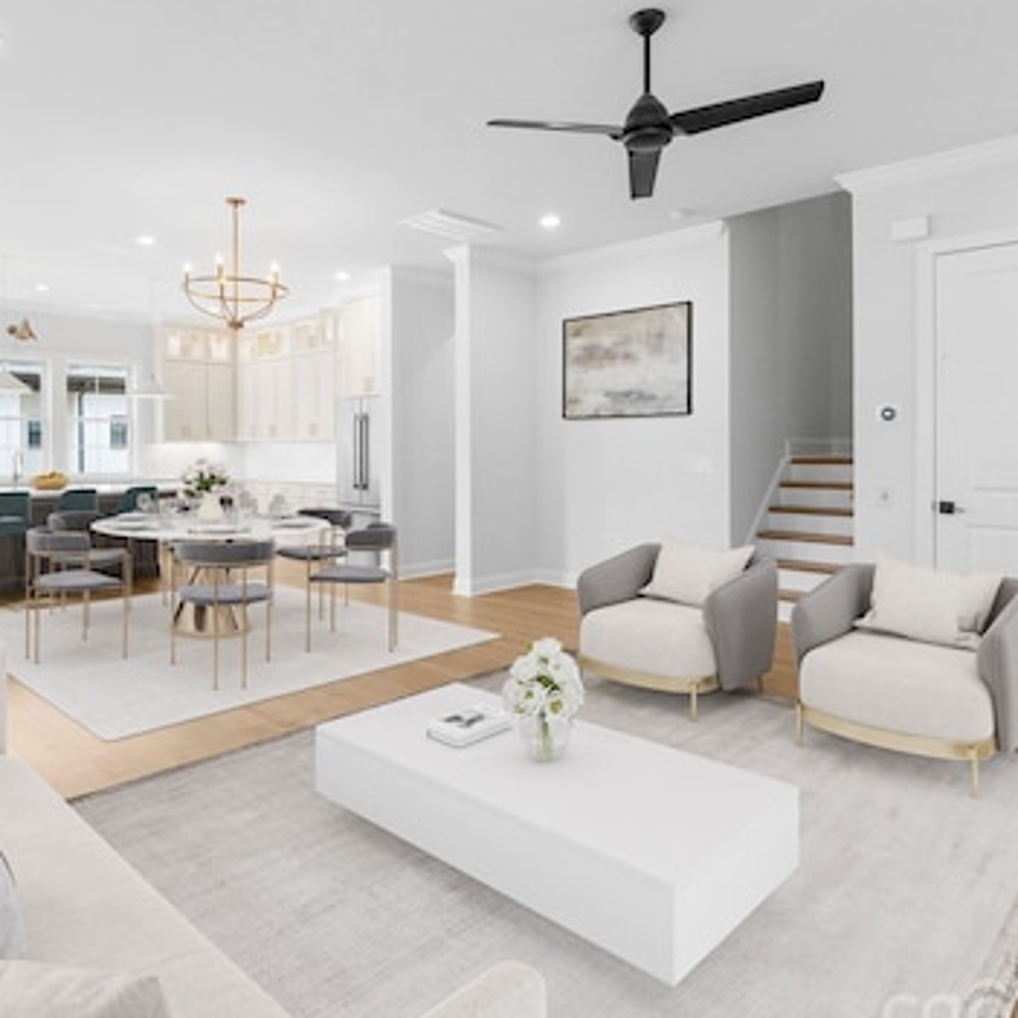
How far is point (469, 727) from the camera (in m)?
2.809
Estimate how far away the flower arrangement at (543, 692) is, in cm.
253.7
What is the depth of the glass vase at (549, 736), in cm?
254.9
